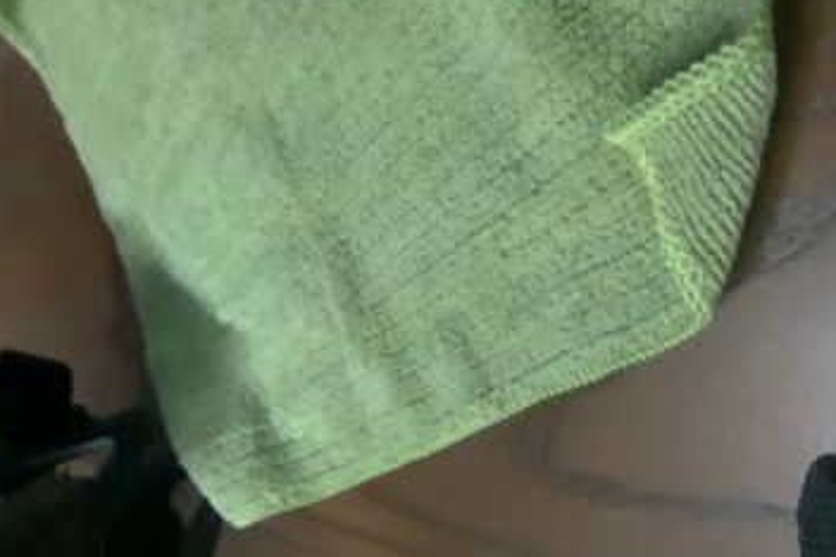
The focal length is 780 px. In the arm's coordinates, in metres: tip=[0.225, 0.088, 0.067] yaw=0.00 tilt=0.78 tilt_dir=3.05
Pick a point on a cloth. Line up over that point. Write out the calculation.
Cloth: at (391, 29)
Going straight down, the gripper lands at: (726, 317)
Offset right in the image: about -0.091 m
Offset up in the image: about 0.048 m
Image right, in the arm's axes = (cos(yaw), sin(yaw)) = (cos(0.00), sin(0.00)) = (1.000, 0.000)
Image up, in the arm's axes = (-sin(yaw), cos(yaw)) = (0.000, 1.000)
Move = offset right * image right + offset up * image up = -0.091 * (1.000, 0.000) + 0.048 * (0.000, 1.000) = (-0.091, 0.048) m
New position = tip + move = (0.225, 0.088) + (-0.091, 0.048) = (0.134, 0.136) m
Length of the move = sqrt((-0.091)^2 + 0.048^2) = 0.103 m
Lined up to begin with (within 0.02 m)? 0.103 >= 0.02, so no
